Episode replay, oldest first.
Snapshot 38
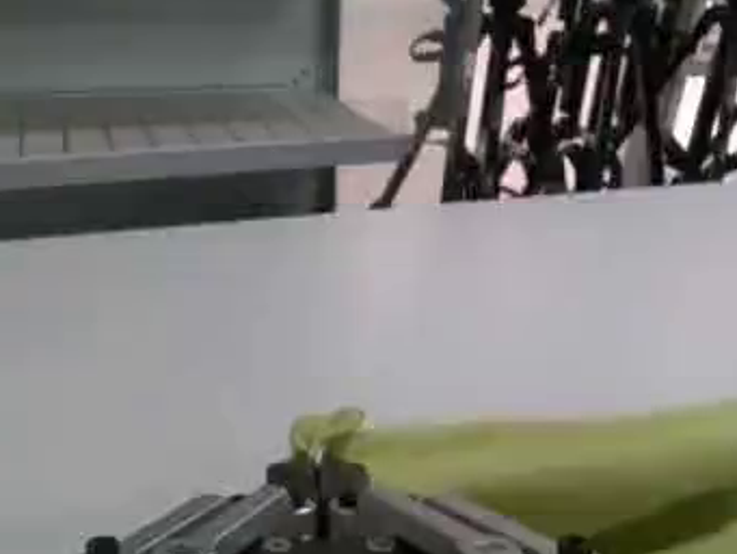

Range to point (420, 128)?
1440 mm
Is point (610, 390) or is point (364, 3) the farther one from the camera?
point (364, 3)
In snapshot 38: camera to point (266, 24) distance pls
1273 mm
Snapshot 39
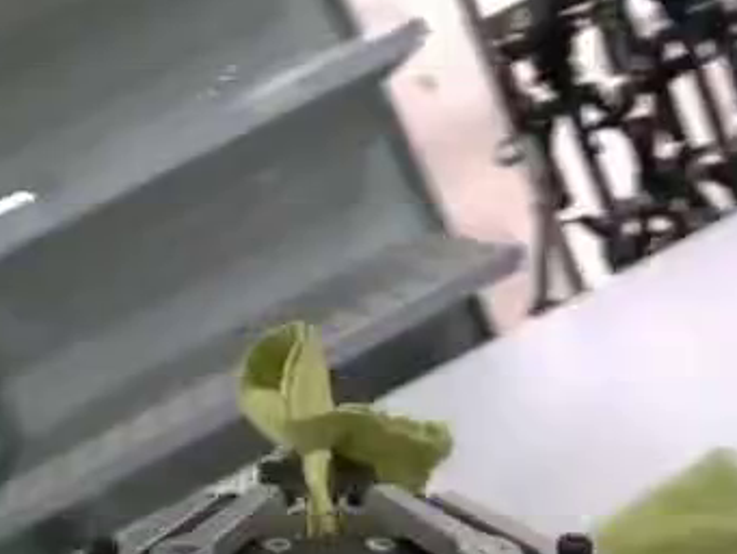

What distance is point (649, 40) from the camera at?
1271 mm
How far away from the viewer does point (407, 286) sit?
1152 mm
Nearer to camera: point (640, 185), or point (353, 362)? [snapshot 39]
point (640, 185)
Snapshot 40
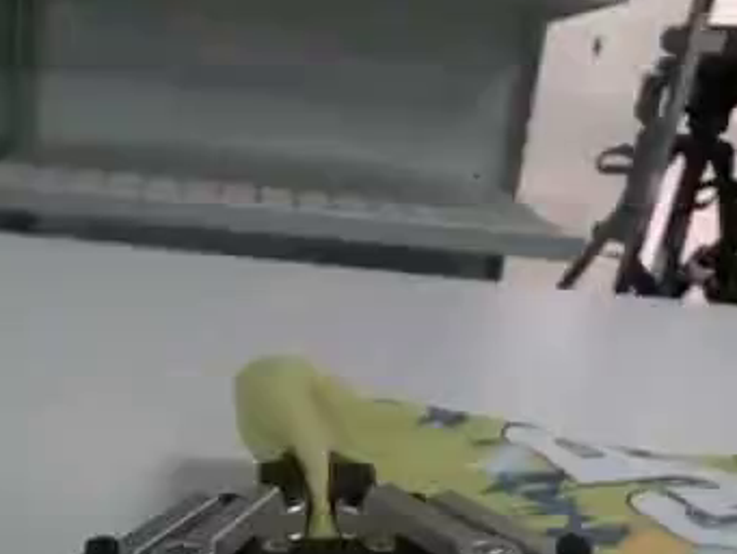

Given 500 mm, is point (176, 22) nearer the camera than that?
no
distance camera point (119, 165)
1124 mm
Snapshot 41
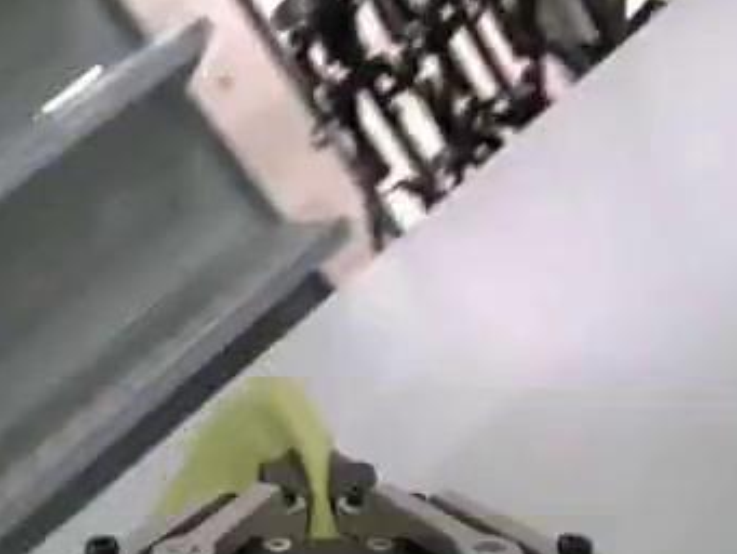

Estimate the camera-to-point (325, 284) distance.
1447 mm
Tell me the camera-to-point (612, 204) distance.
472 mm
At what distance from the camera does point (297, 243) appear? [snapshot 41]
1159 mm
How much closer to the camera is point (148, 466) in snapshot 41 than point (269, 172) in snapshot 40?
674 mm
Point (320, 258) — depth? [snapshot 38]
488 mm
